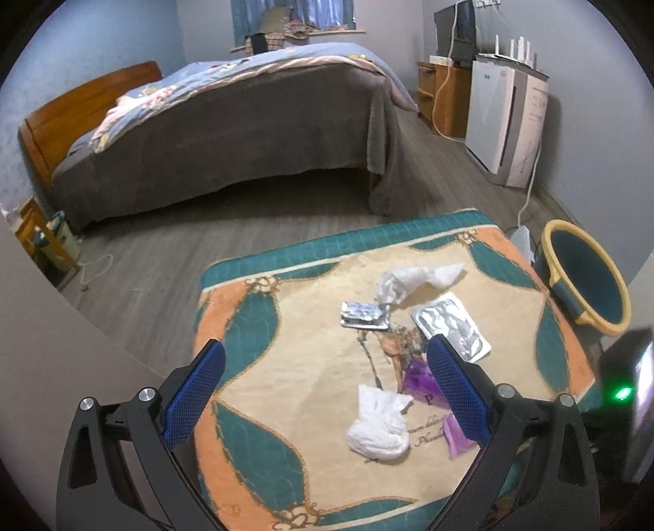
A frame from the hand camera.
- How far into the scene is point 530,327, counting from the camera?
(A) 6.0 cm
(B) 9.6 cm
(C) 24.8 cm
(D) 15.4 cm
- (C) 24.8 cm
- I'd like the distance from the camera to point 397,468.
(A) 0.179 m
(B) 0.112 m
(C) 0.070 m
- (A) 0.179 m
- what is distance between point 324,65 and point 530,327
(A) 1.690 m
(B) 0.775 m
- (B) 0.775 m
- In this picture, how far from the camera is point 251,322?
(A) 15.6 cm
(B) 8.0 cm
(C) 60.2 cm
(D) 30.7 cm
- (D) 30.7 cm
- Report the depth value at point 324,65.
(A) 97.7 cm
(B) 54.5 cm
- (B) 54.5 cm
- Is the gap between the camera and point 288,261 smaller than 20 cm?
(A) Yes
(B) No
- (B) No
